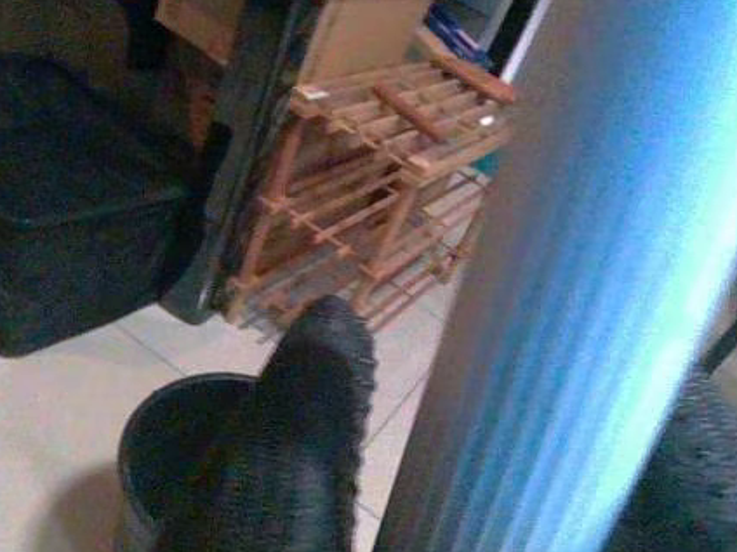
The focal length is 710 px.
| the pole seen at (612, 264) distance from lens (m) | 0.055 |
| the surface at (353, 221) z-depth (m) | 1.093 |
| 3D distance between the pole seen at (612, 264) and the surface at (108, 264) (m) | 0.978 |
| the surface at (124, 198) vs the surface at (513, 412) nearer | surface at (513, 412) |
